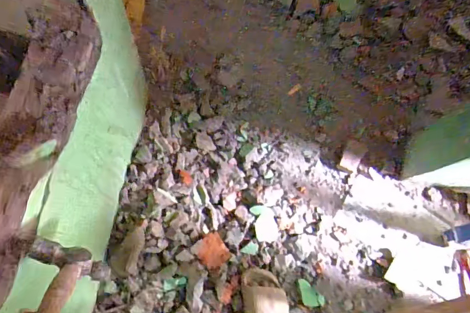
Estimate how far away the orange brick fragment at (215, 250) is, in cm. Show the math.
Opposite edges: (203, 237), (221, 266)
Actual size ≈ 10.0 cm
Size in the image = √((221 − 203)² + (266 − 237)²) = 34 px
Focal length ≈ 380 px
Distance = focal length × actual size ÷ size in the image = 380 × 10.0 ÷ 34 = 111.8 cm
